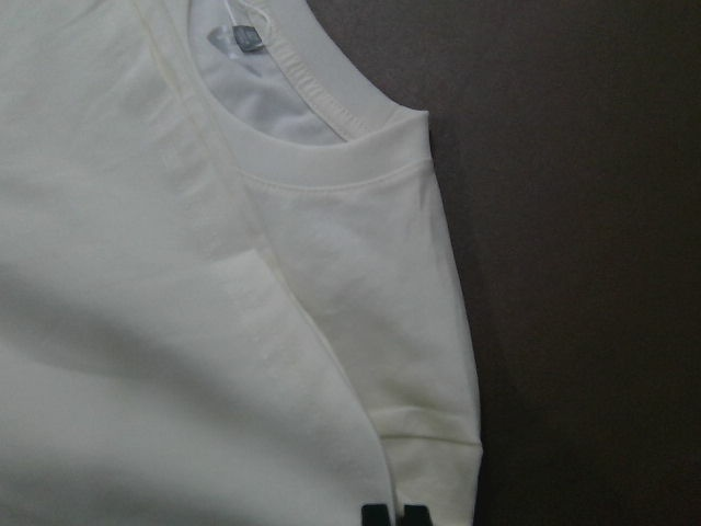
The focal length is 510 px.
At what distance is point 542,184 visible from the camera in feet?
0.69

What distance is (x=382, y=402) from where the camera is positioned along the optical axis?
0.651ft

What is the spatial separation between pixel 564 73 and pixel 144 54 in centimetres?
20.2

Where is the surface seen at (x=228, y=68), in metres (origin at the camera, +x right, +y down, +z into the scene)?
(-0.060, -0.094, 0.245)

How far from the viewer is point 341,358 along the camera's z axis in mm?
205

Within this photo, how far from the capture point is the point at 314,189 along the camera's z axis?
0.22m

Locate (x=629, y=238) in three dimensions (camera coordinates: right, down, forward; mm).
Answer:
(109, -9, 199)

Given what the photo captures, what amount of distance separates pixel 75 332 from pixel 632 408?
231 millimetres

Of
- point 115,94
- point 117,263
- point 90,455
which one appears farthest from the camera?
point 115,94

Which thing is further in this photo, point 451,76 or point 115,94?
point 115,94

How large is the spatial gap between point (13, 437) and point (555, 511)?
0.22m

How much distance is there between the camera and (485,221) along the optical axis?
21.0 centimetres

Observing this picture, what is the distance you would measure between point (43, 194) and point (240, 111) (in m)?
0.10

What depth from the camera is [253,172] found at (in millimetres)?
231

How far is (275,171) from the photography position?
0.752ft

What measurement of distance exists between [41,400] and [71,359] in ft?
0.07

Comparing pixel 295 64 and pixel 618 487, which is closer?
pixel 618 487

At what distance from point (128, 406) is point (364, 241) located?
121 millimetres

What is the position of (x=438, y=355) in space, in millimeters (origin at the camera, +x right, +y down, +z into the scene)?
(34, 37, 200)

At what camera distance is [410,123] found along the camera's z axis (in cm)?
22.4

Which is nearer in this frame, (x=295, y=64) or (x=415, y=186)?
(x=415, y=186)

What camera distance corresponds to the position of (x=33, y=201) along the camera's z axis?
246 mm

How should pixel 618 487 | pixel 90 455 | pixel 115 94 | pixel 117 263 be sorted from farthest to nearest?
pixel 115 94 → pixel 117 263 → pixel 90 455 → pixel 618 487
